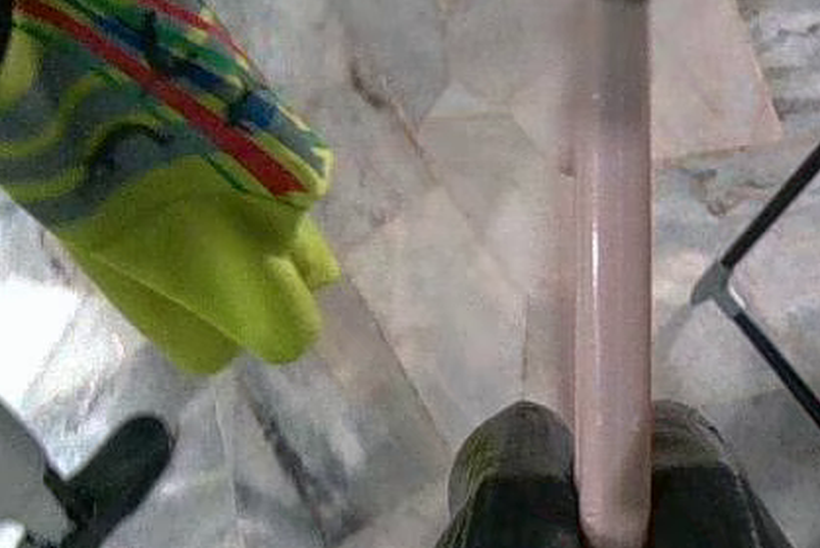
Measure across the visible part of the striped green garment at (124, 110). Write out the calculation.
True size ≈ 11.0 cm
Opposite edges: (31, 217), (212, 12)
Apparent size = √((212 - 31)² + (217 - 12)²) = 273 px
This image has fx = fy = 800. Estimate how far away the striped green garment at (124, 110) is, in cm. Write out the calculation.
Depth = focal length × true size / apparent size = 800 × 11.0 / 273 = 32.2 cm
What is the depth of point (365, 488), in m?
0.749
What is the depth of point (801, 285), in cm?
82.3
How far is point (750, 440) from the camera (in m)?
0.762
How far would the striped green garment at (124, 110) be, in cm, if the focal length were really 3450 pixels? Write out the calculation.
Depth = focal length × true size / apparent size = 3450 × 11.0 / 273 = 139.0 cm
